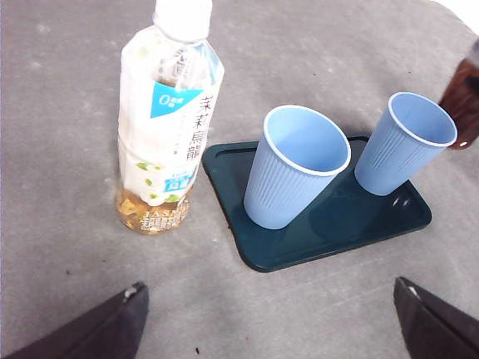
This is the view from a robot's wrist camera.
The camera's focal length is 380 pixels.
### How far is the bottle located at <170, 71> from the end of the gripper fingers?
About 160 mm.

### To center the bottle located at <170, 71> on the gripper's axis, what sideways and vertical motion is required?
Left 61 mm / up 64 mm.

